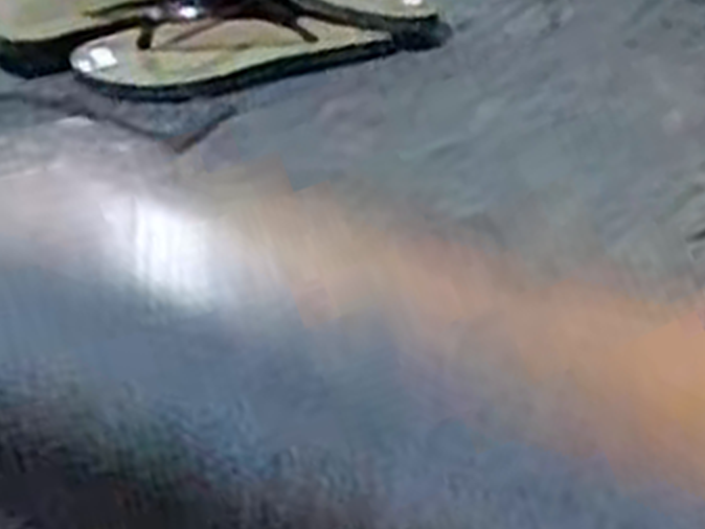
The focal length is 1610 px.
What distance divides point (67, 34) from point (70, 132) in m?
0.11

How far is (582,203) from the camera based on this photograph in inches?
40.22

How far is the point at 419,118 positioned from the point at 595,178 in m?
0.14

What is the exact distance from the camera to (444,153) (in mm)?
1059

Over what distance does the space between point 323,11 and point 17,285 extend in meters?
0.36

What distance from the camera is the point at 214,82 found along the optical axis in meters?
1.17

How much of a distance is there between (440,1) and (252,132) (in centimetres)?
21.2

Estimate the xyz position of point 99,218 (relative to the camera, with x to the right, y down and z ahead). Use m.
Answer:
(-0.162, -0.030, 1.033)

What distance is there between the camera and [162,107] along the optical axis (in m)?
1.15

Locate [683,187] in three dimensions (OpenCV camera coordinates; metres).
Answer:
(0.208, -0.049, 1.016)

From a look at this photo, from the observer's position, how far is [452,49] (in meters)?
1.20

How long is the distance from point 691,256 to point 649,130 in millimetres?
140

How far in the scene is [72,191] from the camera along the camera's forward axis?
1.06 m

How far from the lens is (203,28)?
3.895 feet

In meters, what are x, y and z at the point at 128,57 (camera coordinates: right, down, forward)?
(-0.165, -0.153, 1.189)

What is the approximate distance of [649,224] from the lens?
38.94 inches

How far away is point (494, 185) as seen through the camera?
103.3 centimetres
